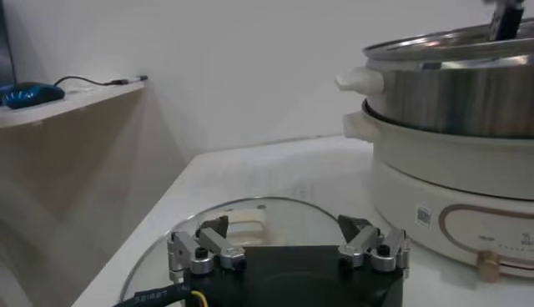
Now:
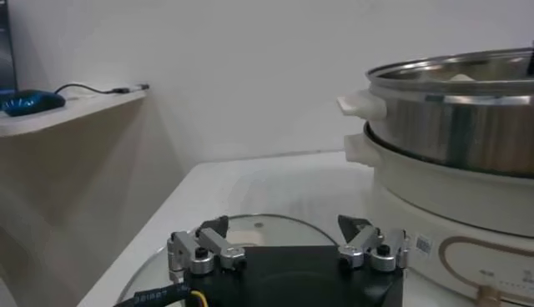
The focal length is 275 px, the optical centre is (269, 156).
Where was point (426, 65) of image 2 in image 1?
[424, 41]
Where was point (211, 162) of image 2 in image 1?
[212, 151]
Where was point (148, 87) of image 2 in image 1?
[146, 78]
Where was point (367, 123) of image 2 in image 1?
[365, 101]
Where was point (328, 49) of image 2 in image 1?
[325, 32]
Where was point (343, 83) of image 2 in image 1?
[341, 66]
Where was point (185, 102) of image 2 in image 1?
[184, 91]
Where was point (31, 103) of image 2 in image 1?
[31, 95]
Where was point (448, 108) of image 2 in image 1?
[446, 74]
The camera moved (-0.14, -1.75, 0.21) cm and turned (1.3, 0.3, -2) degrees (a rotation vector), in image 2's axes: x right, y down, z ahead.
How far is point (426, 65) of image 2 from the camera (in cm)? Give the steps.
In image 1: (424, 41)
Lens distortion: small
With the camera's turn undone = (424, 41) rotated by (-1.3, -0.3, 2) degrees = (424, 54)
Shift in y = 54 − 65 = -11 px
Pixels from centre = 54 − 156 = -102 px
Depth = (focal length × move down − pixels from centre × move ahead) / shift = (275 × (-1.75) − (-102) × 0.21) / (-11) = (-481.25 − (-21.42)) / (-11) = -459.83 / (-11) = 41.8 cm
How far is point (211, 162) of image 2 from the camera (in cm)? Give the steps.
In image 1: (212, 151)
Lens distortion: small
With the camera's turn undone = (212, 151) rotated by (-1.3, -0.3, 2) degrees = (211, 155)
Shift in y = 155 − 162 = -7 px, too small to triangulate
Depth ≈ 73.6 cm
